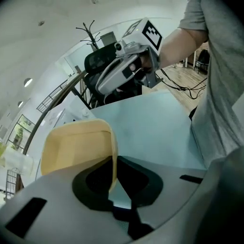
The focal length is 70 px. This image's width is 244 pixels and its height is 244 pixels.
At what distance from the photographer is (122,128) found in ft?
1.361

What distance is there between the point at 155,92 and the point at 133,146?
1.411ft

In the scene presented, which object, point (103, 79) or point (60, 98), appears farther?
point (60, 98)

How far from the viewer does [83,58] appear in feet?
9.605

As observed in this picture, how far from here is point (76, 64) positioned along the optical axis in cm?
299.2

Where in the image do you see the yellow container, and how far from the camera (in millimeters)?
(75, 142), 138 millimeters

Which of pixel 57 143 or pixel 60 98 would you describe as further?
pixel 60 98

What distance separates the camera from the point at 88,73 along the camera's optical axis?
1.675ft

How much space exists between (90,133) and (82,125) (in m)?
0.026

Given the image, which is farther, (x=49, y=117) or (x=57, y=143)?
(x=49, y=117)

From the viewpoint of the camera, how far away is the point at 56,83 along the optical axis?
2950 mm

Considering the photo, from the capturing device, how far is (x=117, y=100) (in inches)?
26.39

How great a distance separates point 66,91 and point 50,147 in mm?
747

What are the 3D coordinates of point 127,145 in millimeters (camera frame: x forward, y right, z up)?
(347, 28, -116)

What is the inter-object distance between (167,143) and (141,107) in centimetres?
26.8

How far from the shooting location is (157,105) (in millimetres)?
434

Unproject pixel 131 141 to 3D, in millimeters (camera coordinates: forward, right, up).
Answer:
(354, 47, -96)

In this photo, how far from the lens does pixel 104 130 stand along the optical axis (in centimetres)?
14.0
